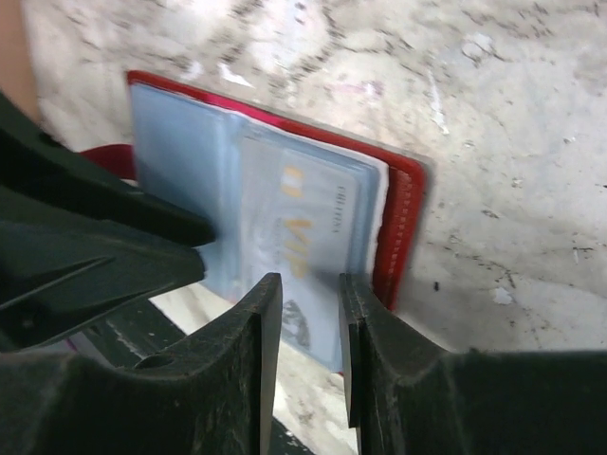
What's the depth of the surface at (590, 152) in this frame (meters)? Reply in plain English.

The distance from the camera to the surface at (590, 152) is 0.097 metres.

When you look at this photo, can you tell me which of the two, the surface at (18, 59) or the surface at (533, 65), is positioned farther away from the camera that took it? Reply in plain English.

Depth comparison of the surface at (18, 59) and the surface at (533, 65): the farther is the surface at (18, 59).

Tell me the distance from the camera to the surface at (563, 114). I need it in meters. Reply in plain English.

The surface at (563, 114) lies at roughly 0.098 metres from the camera.

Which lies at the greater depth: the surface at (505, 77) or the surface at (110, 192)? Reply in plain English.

Out of the surface at (505, 77) and the surface at (110, 192), the one further from the camera is the surface at (110, 192).

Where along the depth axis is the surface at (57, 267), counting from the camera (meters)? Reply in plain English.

The depth at the surface at (57, 267) is 0.168 metres.

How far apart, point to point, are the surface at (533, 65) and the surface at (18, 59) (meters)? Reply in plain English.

Going straight from the surface at (533, 65) to the surface at (18, 59) covers 0.307 metres.

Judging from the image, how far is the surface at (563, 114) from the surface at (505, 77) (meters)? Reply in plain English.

Measured point to point, the surface at (563, 114) and the surface at (505, 77) are 0.017 metres apart.

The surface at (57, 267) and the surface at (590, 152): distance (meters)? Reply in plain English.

The distance from the surface at (57, 267) to the surface at (590, 152) is 0.186 metres.

